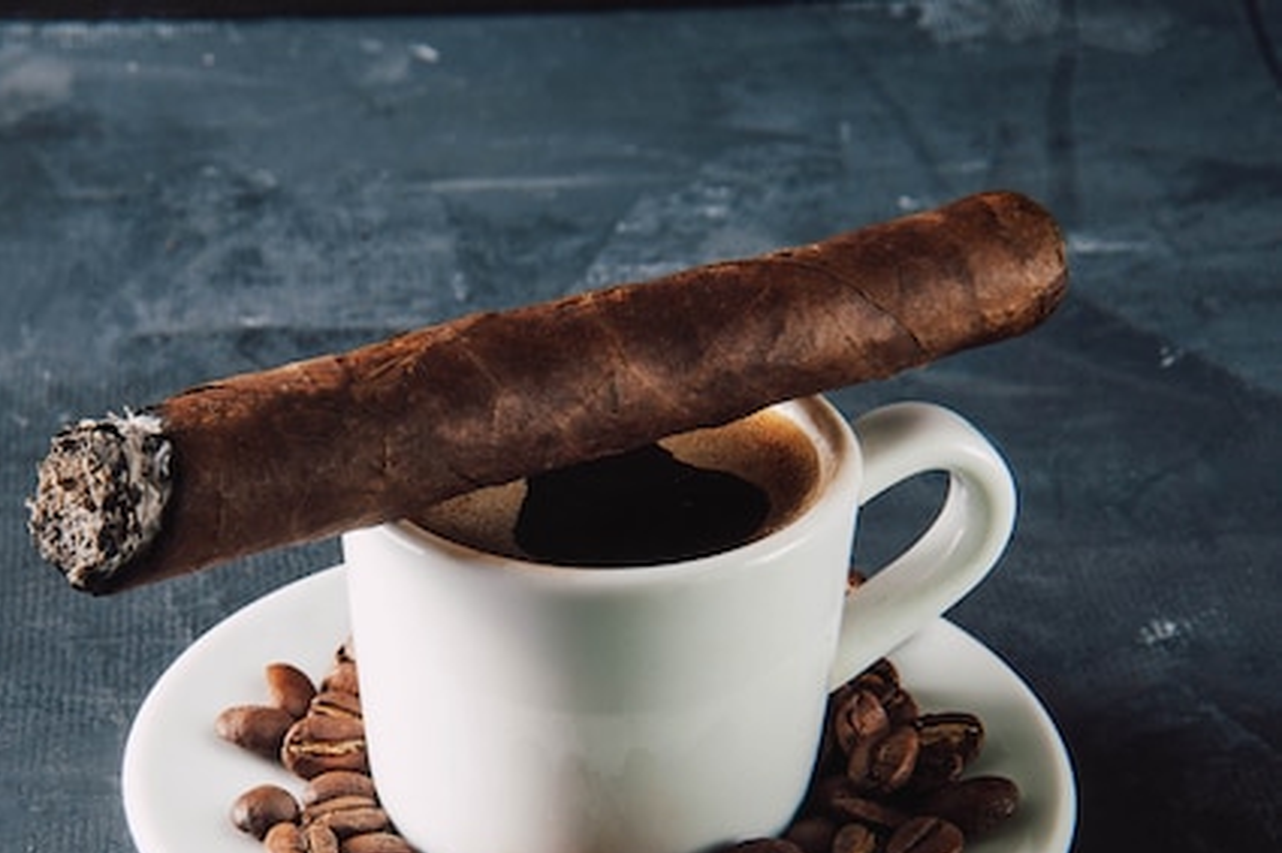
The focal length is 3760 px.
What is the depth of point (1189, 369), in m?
0.637
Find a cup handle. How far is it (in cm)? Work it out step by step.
Pixel: (939, 544)
Edges: (840, 685), (957, 414)
Size in pixels = √((957 − 840)² + (685 − 414)²) = 295 px
Actual size ≈ 3.8 cm
Distance from the camera = focal length × actual size / size in pixels = 3760 × 3.8 / 295 = 48.4 cm
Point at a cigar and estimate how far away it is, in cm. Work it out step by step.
Pixel: (529, 393)
Edges: (31, 528), (1063, 248)
Size in pixels = √((1063 − 31)² + (528 − 248)²) = 1069 px
Actual size ≈ 12.7 cm
Distance from the camera = focal length × actual size / size in pixels = 3760 × 12.7 / 1069 = 44.7 cm
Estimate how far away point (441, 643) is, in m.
0.458
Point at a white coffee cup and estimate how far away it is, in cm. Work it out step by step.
Pixel: (647, 664)
Edges: (381, 785), (1015, 507)
Size in pixels = √((1015 − 381)² + (785 − 507)²) = 692 px
Actual size ≈ 8.5 cm
Distance from the camera = focal length × actual size / size in pixels = 3760 × 8.5 / 692 = 46.2 cm
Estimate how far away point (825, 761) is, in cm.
49.4
